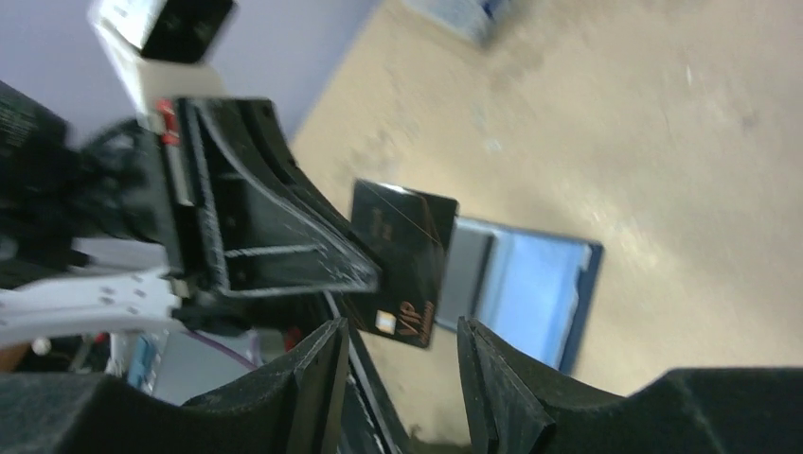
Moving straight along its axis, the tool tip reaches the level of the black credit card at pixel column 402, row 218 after 70 mm.
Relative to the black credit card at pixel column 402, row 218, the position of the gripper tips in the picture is lower.
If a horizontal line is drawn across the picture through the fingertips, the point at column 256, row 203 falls above it.
